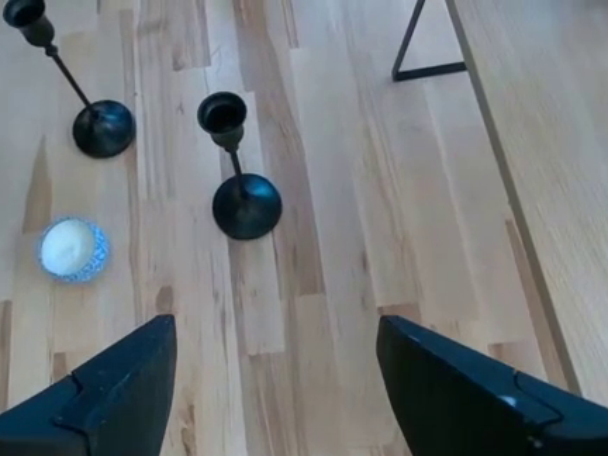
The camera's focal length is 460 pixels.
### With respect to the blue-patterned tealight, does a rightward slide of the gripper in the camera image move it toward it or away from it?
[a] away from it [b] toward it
[a] away from it

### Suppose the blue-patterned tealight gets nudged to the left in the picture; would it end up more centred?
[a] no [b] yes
[a] no

